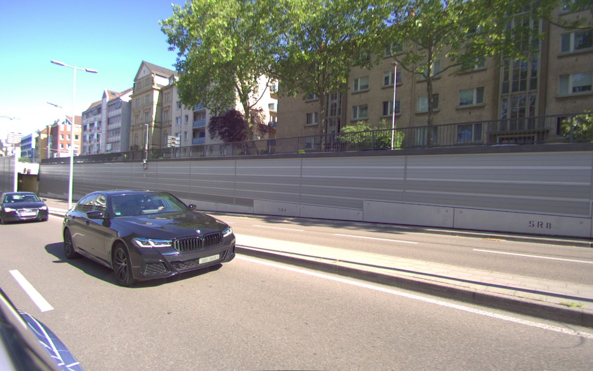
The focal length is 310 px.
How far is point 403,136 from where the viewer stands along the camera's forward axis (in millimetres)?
28026

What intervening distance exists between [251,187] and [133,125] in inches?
2251

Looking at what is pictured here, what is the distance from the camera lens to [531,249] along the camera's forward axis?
8.40 metres

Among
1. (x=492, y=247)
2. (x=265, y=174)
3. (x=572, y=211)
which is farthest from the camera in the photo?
(x=265, y=174)

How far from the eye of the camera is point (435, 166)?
1278 cm

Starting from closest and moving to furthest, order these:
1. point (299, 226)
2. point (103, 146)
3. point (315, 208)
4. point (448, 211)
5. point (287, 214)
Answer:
point (448, 211) < point (299, 226) < point (315, 208) < point (287, 214) < point (103, 146)

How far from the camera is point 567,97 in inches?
808

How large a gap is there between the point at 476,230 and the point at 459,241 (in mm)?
2537

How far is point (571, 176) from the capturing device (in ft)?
32.8

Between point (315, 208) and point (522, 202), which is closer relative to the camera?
point (522, 202)

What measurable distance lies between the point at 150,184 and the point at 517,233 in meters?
29.2

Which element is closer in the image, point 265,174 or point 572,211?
point 572,211

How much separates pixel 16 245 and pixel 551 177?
16548 millimetres

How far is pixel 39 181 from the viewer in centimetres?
6525

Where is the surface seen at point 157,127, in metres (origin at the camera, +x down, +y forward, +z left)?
(-10.80, 60.29, 26.29)

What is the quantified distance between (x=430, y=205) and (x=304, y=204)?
265 inches

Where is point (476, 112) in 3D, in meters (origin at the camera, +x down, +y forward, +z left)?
(-5.45, 24.08, -14.42)

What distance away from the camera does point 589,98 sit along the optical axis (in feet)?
65.0

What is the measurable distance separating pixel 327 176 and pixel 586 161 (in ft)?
32.7

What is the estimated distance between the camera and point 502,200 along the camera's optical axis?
36.7 feet

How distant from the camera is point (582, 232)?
9.75m

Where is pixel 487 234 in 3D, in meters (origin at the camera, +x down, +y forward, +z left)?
(1.74, 11.07, -7.02)

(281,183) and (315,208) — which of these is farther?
(281,183)
